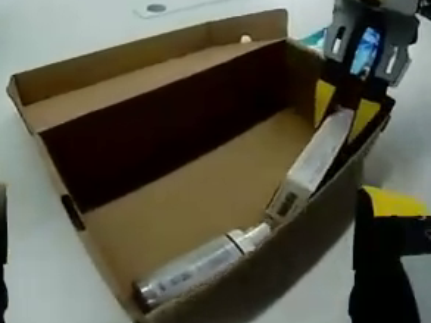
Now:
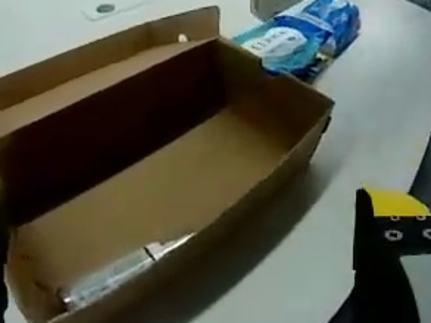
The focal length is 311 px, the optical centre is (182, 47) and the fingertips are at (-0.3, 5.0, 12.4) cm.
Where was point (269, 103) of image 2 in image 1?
[332, 105]
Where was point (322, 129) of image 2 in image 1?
[381, 129]
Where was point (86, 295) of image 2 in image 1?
[166, 284]
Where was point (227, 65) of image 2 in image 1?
[293, 66]
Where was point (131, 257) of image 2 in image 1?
[214, 244]
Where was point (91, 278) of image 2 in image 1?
[171, 265]
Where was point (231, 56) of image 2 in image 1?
[298, 57]
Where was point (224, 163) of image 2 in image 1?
[290, 160]
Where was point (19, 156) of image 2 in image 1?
[78, 144]
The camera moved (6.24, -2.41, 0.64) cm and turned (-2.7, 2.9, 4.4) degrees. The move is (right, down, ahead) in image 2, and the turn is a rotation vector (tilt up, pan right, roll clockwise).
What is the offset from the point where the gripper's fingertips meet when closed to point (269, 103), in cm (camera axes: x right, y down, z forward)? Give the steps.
Same point in image 1: (332, 105)
Lens distortion: too large to triangulate
Estimated depth ≈ 31.9 cm
Right of the camera ≈ 9.3 cm
Down from the camera ≈ 6.0 cm
Offset = (right, down, depth) - fingertips = (9.3, 6.0, 31.9) - (-0.3, 5.0, 12.4) = (9.6, 1.0, 19.5) cm
Between the fingers? no
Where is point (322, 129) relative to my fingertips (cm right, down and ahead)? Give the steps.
Same point in image 1: (381, 129)
Lens distortion: too large to triangulate
Estimated depth ≈ 26.7 cm
Right of the camera ≈ 13.4 cm
Down from the camera ≈ 7.9 cm
Offset = (right, down, depth) - fingertips = (13.4, 7.9, 26.7) - (-0.3, 5.0, 12.4) = (13.7, 2.9, 14.3) cm
Between the fingers? no
